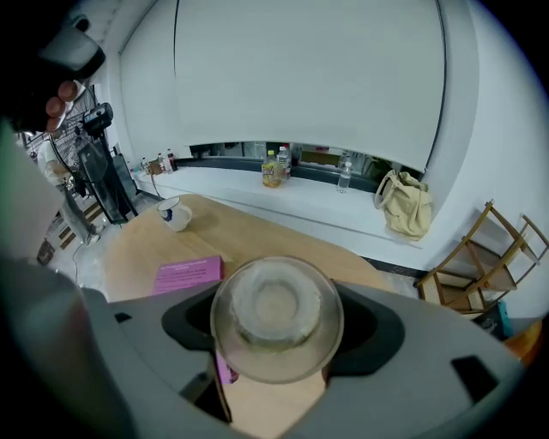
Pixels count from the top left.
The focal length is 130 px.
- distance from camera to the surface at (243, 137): 72.8 cm
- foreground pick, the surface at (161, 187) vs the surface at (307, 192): The surface at (307, 192)
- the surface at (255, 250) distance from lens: 32.6 cm
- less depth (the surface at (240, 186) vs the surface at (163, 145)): The surface at (240, 186)
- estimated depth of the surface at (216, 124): 72.4 cm
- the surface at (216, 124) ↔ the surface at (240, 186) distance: 47.5 cm
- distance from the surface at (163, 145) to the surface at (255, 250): 156.7 cm
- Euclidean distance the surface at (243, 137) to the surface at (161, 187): 113.0 cm
